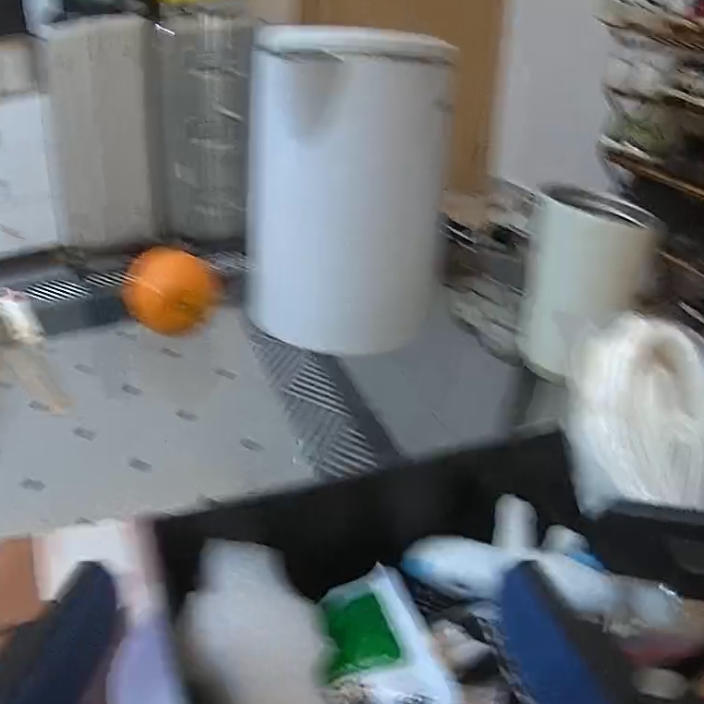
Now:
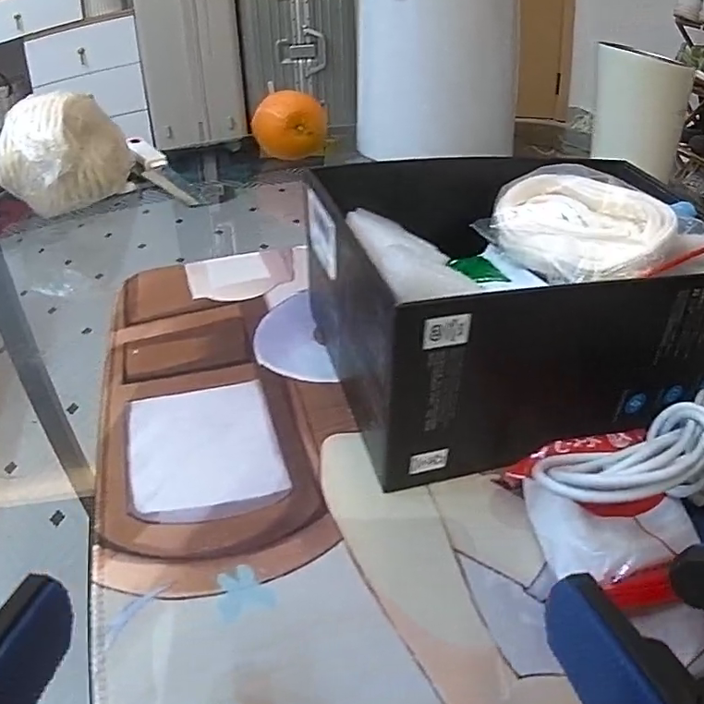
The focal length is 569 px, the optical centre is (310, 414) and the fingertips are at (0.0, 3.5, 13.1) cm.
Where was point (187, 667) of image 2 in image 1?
out of view
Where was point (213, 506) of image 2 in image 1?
out of view
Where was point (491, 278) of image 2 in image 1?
[372, 660]
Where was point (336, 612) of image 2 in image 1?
out of view
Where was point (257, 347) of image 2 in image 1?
[114, 696]
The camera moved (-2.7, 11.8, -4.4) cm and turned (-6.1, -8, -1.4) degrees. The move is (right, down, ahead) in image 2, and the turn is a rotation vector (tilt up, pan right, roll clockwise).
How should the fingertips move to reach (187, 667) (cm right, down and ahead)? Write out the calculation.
Same point in image 1: out of view, so can't triangulate
Depth by eye ≈ 14.9 cm
Right of the camera ≈ -3.6 cm
Down from the camera ≈ 7.3 cm
Offset = (right, down, depth) - fingertips = (-3.6, 7.3, 14.9) - (0.0, 3.5, 13.1) = (-3.6, 3.8, 1.8) cm
Between the fingers? no
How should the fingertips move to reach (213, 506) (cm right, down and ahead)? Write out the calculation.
Same point in image 1: out of view, so can't triangulate
Depth by eye ≈ 19.1 cm
Right of the camera = (x - centre x) · depth / focal length = (213 - 310) · 19.1 / 569 = -3.3 cm
Down from the camera = (y - centre y) · depth / focal length = (506 - 414) · 19.1 / 569 = 3.1 cm
Offset = (right, down, depth) - fingertips = (-3.3, 3.1, 19.1) - (0.0, 3.5, 13.1) = (-3.3, -0.4, 6.0) cm
Between the fingers? no
